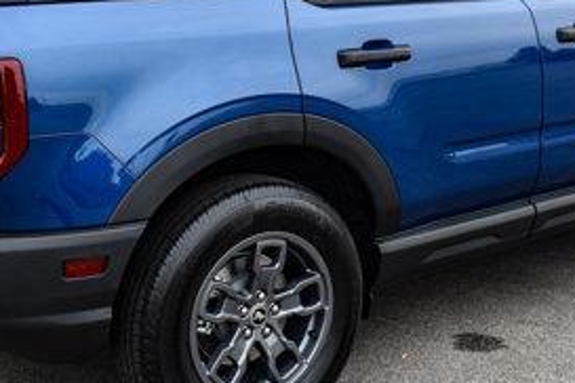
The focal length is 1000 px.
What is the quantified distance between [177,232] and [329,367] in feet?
2.43

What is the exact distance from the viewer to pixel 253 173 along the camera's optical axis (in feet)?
10.00

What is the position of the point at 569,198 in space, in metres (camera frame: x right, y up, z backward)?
(1.09, -0.03, -3.83)

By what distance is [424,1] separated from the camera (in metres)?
3.31

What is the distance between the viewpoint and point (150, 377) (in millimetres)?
2869

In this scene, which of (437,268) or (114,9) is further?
(437,268)

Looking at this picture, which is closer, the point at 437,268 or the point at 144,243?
the point at 144,243

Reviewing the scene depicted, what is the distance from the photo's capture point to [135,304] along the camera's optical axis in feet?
9.31

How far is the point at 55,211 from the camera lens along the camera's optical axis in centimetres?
265

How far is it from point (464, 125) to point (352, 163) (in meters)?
0.49

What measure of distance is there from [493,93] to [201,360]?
4.40 ft

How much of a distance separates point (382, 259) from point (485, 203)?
50 centimetres

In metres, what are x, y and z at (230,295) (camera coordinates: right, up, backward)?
(-0.17, -0.30, -3.02)

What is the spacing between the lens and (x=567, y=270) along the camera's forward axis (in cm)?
449

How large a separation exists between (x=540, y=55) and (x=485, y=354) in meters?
1.10

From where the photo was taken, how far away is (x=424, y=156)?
3.29 meters

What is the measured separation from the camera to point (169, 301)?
2813mm

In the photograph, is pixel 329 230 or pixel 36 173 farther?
pixel 329 230

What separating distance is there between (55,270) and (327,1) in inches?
45.2

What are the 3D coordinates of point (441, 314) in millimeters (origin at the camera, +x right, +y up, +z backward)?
(614, -487, -4028)

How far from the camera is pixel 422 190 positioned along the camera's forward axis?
333 centimetres
